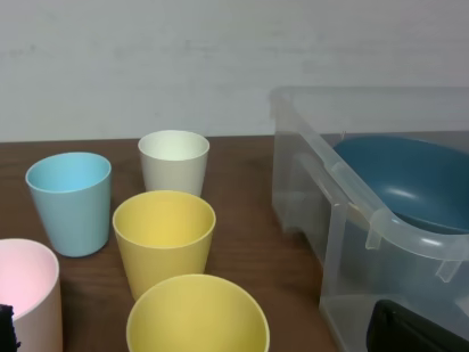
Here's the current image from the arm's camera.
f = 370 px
To push the yellow cup @ column 163, row 220 away from the pink cup @ column 3, row 271, which side of the yellow cup @ column 163, row 220 does my hand go on, right or left, from the camera's view?
Left.
Reading the image from left to right, which do you come to first, the pink cup @ column 3, row 271 or the yellow cup @ column 163, row 220?
The pink cup.
